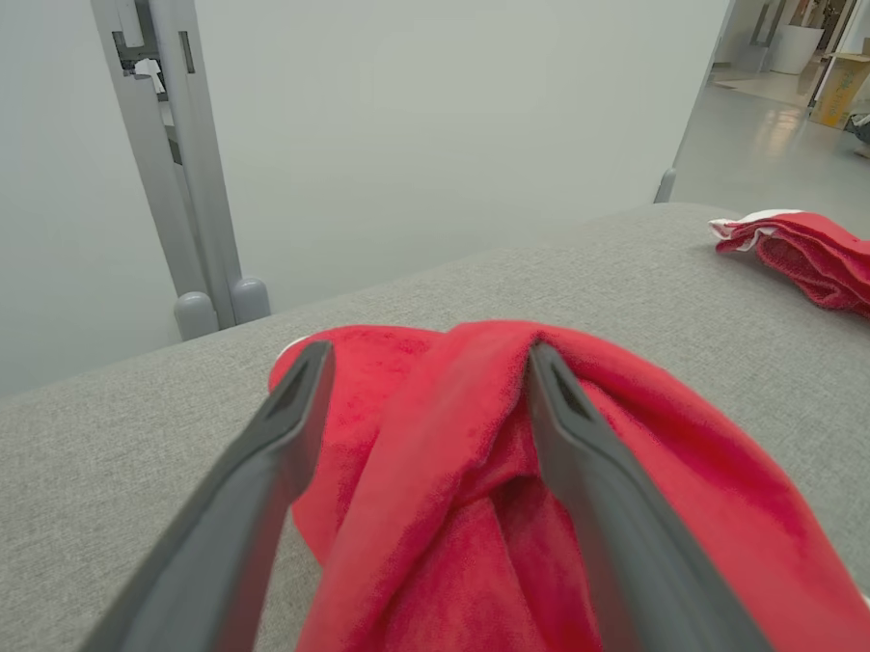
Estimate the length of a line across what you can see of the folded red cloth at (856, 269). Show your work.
True size: about 5.1 cm
Endpoints: (842, 310), (866, 240)
Apparent size = sqrt((866 - 842)^2 + (310 - 240)^2) = 74 px
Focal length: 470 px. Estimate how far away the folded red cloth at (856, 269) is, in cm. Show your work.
Depth = focal length * true size / apparent size = 470 * 5.1 / 74 = 32.4 cm
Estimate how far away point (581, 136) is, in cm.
76.6
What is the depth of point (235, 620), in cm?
6.0
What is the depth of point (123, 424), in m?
0.218
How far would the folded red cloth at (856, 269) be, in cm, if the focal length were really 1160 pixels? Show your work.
Depth = focal length * true size / apparent size = 1160 * 5.1 / 74 = 79.9 cm
